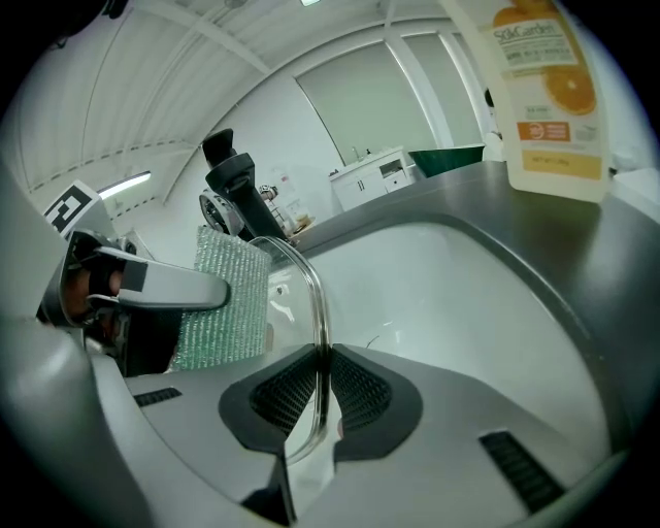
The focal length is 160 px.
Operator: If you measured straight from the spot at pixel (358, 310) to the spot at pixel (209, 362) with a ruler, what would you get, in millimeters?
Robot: ~171 mm
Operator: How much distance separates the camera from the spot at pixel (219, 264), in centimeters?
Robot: Roughly 11.3 cm.
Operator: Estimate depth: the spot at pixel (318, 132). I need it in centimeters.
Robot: The camera is 188.9 cm from the spot at pixel (318, 132).
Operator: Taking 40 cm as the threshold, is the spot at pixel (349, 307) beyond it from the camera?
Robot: nope
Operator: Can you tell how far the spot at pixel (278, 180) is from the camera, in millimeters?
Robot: Roughly 2057 mm.
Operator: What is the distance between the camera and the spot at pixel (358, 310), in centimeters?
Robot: 20.0 cm from the camera.
